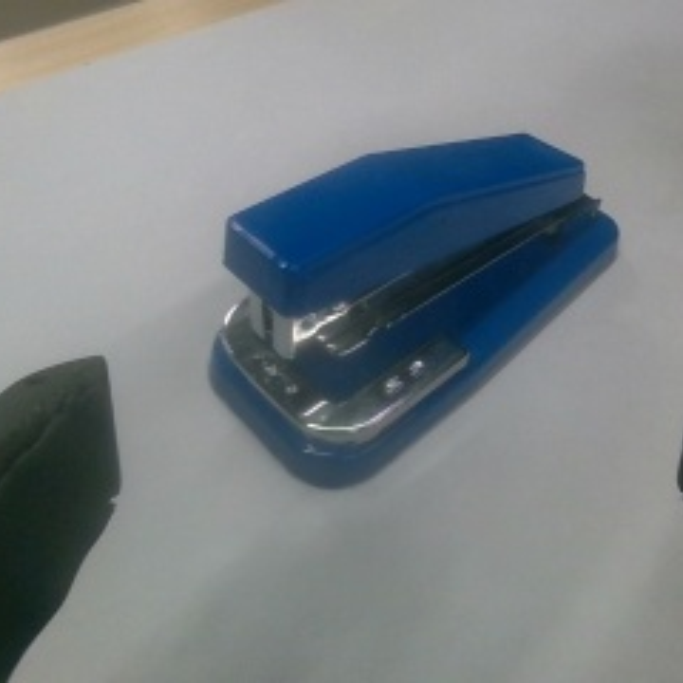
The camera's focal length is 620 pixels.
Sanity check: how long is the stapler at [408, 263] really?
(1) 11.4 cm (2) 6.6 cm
(1) 11.4 cm
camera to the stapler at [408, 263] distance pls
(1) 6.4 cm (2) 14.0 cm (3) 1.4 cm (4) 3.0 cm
(2) 14.0 cm
